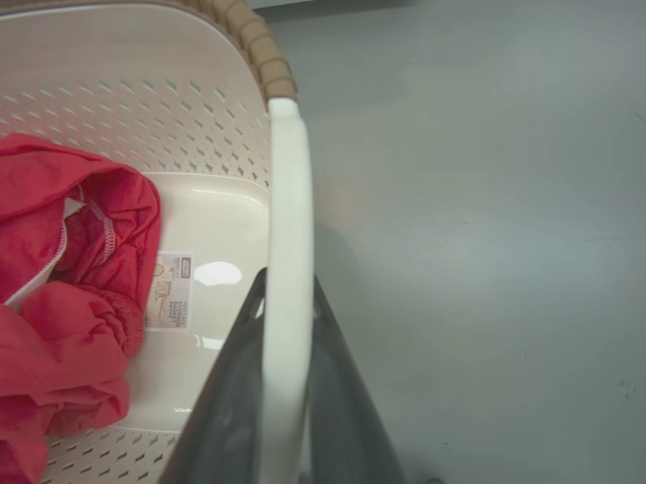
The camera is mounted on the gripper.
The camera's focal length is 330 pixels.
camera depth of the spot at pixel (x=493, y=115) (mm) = 275
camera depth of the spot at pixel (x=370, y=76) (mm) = 279
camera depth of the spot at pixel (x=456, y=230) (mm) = 264
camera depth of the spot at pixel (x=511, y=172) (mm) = 269
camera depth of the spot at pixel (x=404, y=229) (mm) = 265
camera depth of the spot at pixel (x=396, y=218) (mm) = 266
